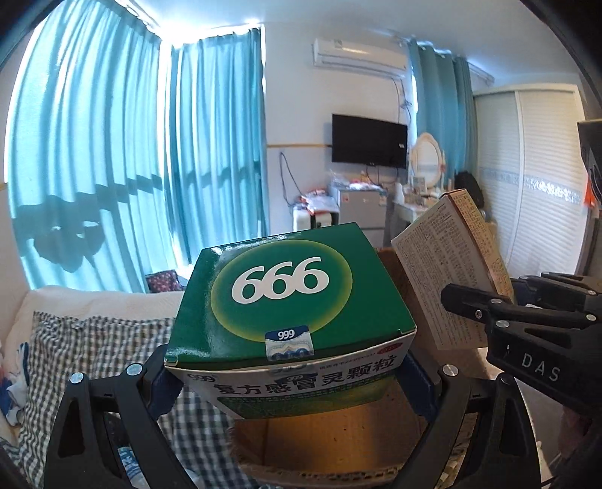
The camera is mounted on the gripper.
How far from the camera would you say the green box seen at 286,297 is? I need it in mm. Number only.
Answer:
87
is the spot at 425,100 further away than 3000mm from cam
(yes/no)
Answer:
No
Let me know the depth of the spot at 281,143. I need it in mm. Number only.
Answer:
1787
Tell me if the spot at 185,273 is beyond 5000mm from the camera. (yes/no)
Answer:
No
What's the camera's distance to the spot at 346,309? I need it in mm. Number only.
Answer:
78
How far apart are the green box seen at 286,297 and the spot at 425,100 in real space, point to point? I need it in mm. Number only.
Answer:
2448
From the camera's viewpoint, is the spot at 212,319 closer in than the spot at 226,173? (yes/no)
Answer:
Yes
